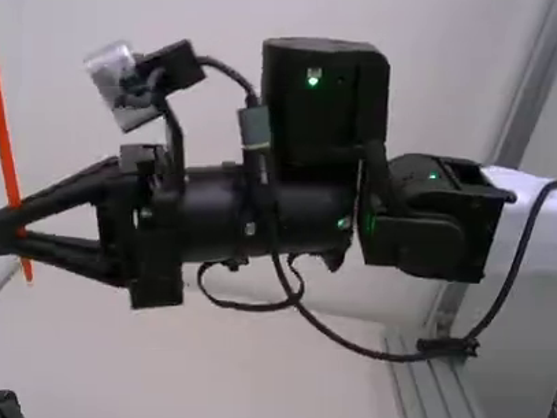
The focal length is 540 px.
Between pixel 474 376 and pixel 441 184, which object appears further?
pixel 474 376

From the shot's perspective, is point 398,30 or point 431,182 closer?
point 431,182

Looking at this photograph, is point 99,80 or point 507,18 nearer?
point 99,80

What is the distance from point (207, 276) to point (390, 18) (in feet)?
1.810

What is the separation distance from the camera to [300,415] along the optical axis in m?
0.773

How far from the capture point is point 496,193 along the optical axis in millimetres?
308

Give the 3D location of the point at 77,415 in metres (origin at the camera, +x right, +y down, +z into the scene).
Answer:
(-0.264, 0.271, 0.692)

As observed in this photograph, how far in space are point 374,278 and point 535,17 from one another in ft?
1.663

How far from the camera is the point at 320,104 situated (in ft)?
0.944

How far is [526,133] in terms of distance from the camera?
837mm

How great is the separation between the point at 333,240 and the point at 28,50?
0.725 meters

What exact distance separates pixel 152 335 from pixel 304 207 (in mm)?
637

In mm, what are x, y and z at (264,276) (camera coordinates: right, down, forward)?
(-26, 127, 1005)

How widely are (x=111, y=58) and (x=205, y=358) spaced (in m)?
0.660

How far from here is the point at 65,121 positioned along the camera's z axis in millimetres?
887

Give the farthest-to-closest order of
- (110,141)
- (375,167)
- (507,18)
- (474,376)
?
(474,376) > (110,141) > (507,18) > (375,167)

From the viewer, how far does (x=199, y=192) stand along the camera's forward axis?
0.293m

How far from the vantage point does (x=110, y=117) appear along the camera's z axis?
884 millimetres

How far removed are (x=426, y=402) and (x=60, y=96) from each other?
0.755m

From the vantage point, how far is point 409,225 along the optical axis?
0.296m

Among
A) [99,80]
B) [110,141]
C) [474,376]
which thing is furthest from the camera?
[474,376]

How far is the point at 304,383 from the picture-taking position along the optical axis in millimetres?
838

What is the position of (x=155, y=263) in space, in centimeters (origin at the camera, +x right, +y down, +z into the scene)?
(-6.5, 2.9, 28.1)
